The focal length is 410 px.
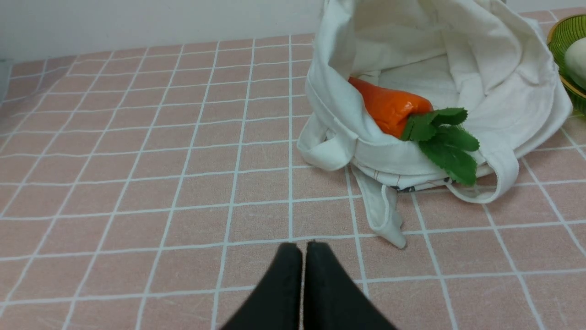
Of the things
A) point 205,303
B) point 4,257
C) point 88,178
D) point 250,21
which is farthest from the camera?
point 250,21

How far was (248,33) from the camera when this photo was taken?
1.793ft

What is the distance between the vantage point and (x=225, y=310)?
259mm

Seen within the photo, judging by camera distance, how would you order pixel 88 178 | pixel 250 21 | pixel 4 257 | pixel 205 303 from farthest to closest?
pixel 250 21 → pixel 88 178 → pixel 4 257 → pixel 205 303

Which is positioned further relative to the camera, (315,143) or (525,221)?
(315,143)

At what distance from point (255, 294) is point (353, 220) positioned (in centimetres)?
22.5

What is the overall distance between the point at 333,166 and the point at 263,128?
0.116 m

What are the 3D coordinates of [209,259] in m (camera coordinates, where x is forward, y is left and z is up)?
(0.289, 0.059, -0.062)

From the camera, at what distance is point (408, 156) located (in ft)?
0.924

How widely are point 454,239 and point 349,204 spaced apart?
78 mm

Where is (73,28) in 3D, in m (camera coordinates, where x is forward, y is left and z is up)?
(0.527, 0.281, 0.180)

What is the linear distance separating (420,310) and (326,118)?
143mm

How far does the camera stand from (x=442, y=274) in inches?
10.45

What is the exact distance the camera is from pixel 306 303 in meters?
0.101

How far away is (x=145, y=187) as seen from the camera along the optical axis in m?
0.350

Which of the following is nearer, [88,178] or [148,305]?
[148,305]

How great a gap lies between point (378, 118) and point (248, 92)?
19.0 centimetres

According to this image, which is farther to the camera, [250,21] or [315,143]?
[250,21]

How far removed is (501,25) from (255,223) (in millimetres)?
251

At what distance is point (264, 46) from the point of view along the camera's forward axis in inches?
20.89

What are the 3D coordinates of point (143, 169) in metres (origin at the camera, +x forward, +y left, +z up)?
(0.368, 0.135, 0.001)

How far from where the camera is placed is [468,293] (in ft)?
0.834

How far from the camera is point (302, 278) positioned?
0.336 feet
